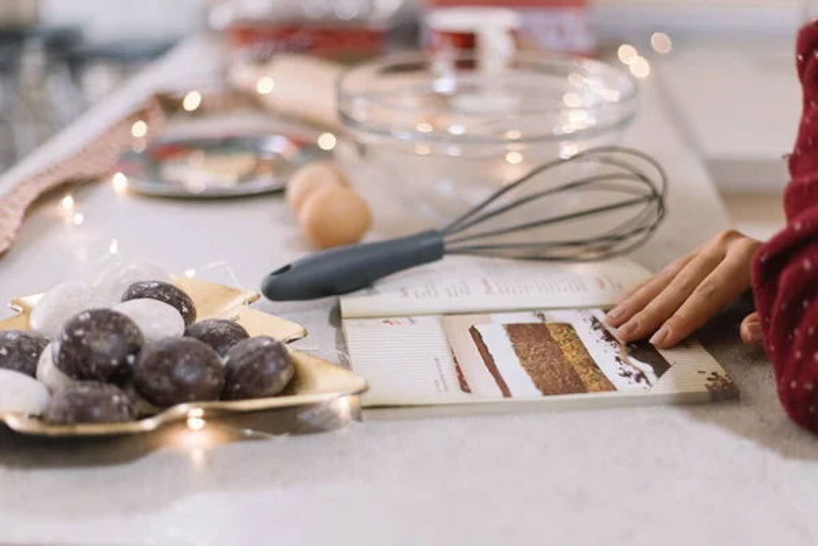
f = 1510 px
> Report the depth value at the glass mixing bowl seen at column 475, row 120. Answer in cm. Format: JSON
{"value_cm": 122.9}
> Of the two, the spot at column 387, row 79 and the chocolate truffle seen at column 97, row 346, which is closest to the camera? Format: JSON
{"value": "chocolate truffle seen at column 97, row 346"}
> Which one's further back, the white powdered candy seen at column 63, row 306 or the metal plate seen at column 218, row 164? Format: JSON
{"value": "metal plate"}
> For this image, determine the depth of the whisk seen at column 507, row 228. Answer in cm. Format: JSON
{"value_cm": 109.1}
